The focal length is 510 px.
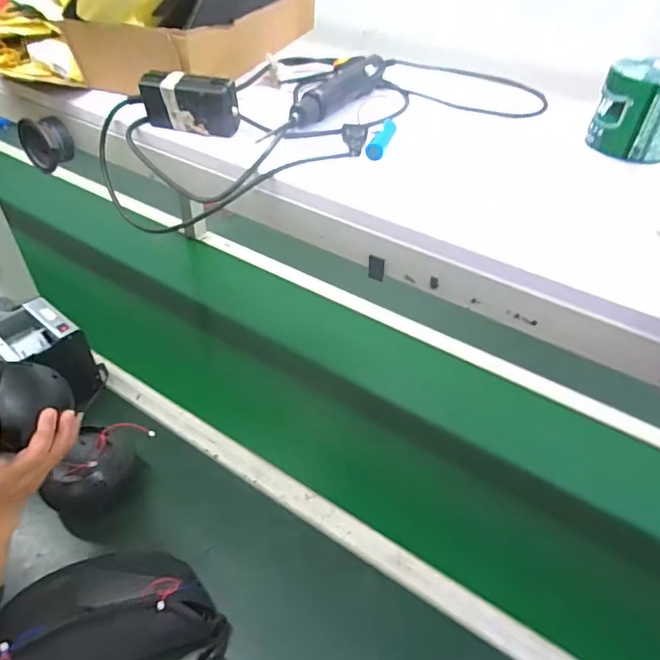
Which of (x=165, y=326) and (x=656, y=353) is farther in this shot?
(x=165, y=326)

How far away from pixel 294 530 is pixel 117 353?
2.351ft

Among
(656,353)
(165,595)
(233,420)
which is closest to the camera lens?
(656,353)

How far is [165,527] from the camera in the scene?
736 millimetres

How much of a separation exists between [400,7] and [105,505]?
2.344 metres

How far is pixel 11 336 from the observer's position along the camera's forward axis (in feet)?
2.709

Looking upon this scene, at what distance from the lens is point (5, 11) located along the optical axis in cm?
65.1

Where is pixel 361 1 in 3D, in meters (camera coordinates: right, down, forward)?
(0.134, -1.393, 2.172)

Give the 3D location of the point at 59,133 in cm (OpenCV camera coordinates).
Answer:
(-32.3, -23.5, 61.2)

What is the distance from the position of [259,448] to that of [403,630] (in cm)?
72.3

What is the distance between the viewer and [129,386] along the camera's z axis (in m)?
0.921

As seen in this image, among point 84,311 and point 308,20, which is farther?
point 84,311

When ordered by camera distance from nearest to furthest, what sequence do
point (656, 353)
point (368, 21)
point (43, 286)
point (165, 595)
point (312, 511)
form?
point (656, 353) → point (165, 595) → point (312, 511) → point (43, 286) → point (368, 21)

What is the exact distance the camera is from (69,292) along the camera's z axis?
1.198m

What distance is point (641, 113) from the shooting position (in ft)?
1.167

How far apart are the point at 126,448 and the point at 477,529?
2.500 feet

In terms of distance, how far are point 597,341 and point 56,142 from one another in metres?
0.616

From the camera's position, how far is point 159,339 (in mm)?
1273

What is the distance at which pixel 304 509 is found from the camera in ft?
2.506

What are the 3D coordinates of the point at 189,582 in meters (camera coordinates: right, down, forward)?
(-0.181, 0.327, 0.663)

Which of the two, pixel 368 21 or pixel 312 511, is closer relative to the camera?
pixel 312 511

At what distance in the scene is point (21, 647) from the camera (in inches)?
22.43

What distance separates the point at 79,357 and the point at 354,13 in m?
2.137
